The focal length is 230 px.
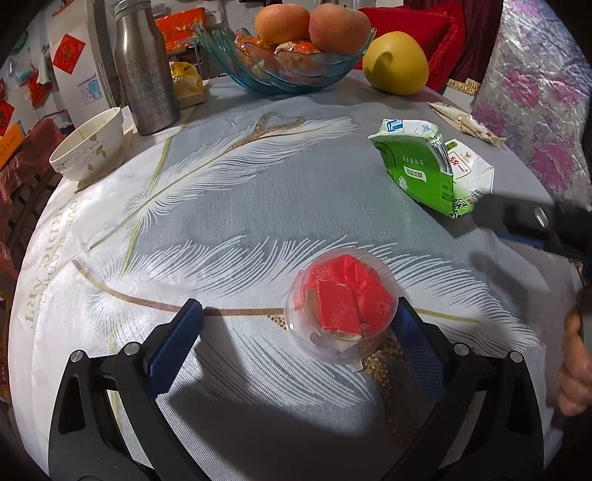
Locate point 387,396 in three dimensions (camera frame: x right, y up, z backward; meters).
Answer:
(0.045, -0.078, -0.085)

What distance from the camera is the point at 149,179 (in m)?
0.18

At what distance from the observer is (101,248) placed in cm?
13.2

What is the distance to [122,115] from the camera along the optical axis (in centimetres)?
18.1

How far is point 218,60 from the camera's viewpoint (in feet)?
0.78

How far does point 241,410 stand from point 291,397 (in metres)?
0.03

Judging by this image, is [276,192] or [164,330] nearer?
[164,330]

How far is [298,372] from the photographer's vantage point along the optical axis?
9.5cm

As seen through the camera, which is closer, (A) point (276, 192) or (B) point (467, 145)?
(A) point (276, 192)

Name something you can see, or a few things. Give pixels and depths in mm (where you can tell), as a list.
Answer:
- carton (433, 167): 121 mm
- tabletop (229, 192): 162 mm
- clear plastic cup (342, 307)

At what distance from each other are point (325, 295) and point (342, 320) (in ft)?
0.04

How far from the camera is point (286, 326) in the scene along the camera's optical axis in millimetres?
108

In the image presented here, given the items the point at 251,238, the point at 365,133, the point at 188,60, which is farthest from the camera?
the point at 188,60

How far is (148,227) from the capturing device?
144 mm

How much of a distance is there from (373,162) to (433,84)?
26.81 inches

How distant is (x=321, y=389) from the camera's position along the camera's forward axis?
0.293 ft

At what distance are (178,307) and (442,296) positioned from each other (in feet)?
0.51

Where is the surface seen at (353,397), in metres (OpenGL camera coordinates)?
(0.027, -0.076, -0.086)
